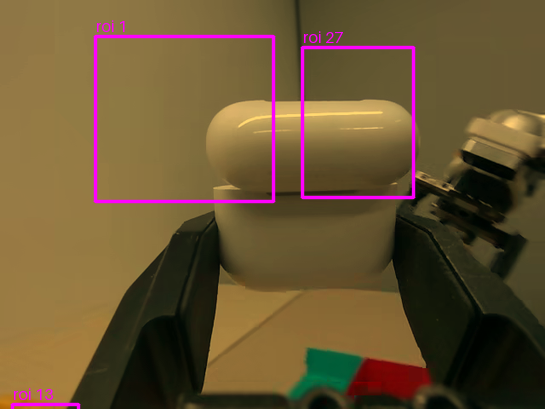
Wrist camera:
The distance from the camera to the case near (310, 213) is 8.6 cm.
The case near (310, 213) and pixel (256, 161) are 2.2 cm apart.
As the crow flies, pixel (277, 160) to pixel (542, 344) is 5.9 cm.
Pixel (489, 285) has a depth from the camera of 6.2 cm.
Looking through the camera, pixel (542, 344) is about 5.5 cm away.
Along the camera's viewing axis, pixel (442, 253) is 6.9 cm out.
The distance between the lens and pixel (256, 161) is 7.3 cm.
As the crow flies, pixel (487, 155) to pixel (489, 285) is 22.0 cm.
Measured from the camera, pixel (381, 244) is 8.7 cm away.
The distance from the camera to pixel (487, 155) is 24.1 cm.
